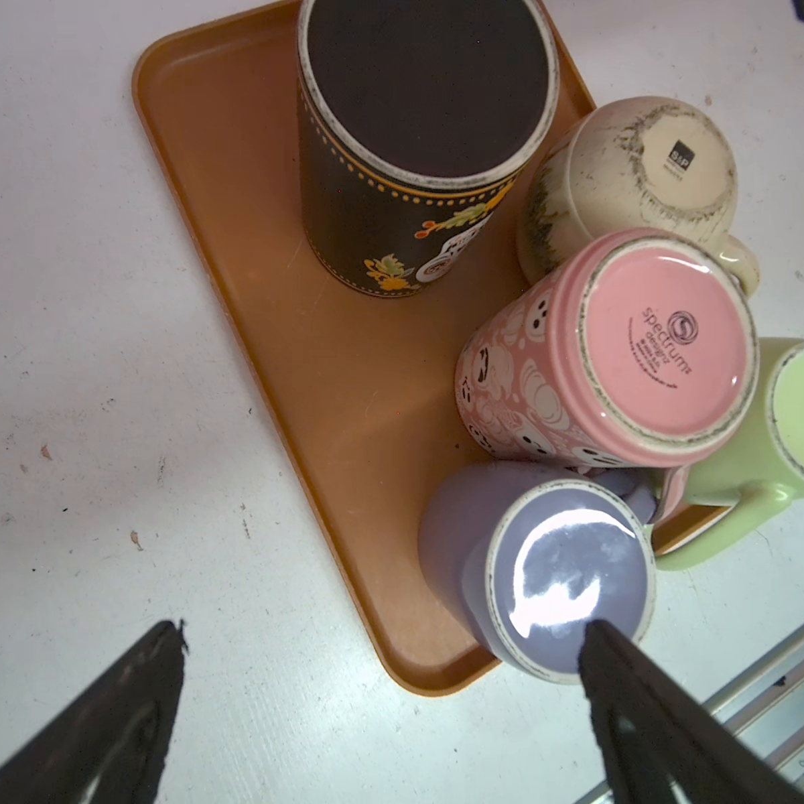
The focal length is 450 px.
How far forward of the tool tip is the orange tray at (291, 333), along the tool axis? 0.187 m
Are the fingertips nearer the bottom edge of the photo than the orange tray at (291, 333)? yes
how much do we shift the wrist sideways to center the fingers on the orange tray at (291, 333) 0.049 m left
